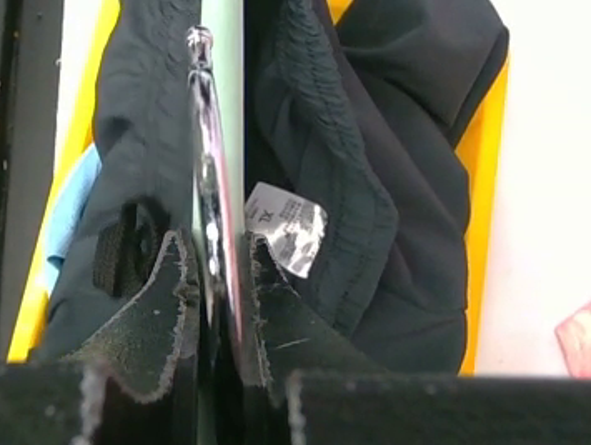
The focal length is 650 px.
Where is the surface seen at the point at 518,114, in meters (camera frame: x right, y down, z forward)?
(0.151, -0.075, 0.457)

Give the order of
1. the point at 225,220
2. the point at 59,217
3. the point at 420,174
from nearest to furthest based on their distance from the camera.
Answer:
the point at 225,220, the point at 59,217, the point at 420,174

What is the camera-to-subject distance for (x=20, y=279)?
1.346 ft

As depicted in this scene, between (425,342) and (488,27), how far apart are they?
0.177 meters

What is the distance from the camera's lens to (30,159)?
1.382ft

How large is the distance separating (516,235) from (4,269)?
1.100ft

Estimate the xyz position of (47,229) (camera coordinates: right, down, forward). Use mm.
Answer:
(-125, 4, 317)

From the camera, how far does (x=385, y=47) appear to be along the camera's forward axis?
35.8cm

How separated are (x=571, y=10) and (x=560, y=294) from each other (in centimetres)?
20.2

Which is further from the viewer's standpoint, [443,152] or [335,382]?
[443,152]

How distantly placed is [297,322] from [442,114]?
316 millimetres

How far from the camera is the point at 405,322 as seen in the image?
33.1 centimetres

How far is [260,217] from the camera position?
0.321 meters

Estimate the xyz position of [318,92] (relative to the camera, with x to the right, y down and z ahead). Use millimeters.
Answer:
(9, -50, 249)

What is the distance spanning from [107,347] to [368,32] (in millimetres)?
316

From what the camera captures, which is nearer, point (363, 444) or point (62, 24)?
point (363, 444)

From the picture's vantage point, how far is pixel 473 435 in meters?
0.034

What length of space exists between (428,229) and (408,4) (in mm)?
123

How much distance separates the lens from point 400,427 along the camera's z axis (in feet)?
0.112

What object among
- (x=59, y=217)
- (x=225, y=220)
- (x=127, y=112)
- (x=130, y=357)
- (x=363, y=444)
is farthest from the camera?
(x=59, y=217)

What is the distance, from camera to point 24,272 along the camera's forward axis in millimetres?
411

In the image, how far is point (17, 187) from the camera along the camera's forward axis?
16.43 inches
